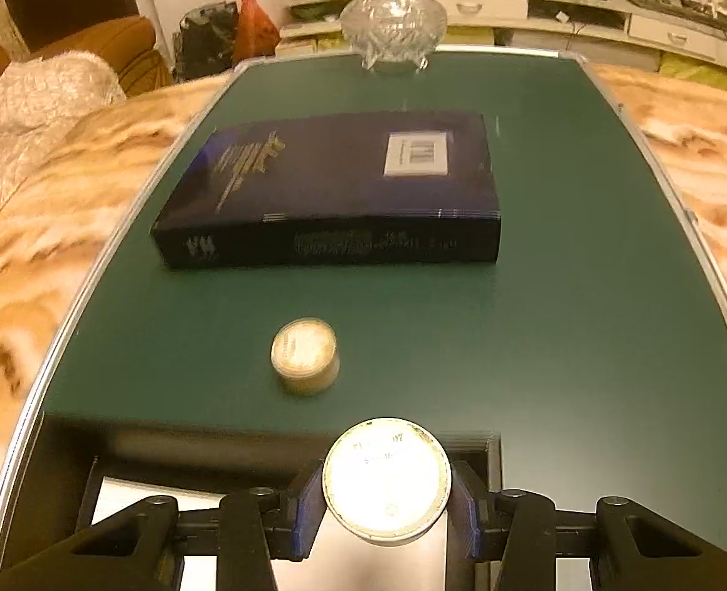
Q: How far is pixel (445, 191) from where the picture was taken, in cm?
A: About 33.0 cm.
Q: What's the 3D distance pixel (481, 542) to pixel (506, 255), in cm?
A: Looks like 28.7 cm.
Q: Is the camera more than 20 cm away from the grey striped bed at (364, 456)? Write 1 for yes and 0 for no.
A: I can't find the grey striped bed in this picture.
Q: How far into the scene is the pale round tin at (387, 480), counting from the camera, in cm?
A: Estimated at 12.1 cm.
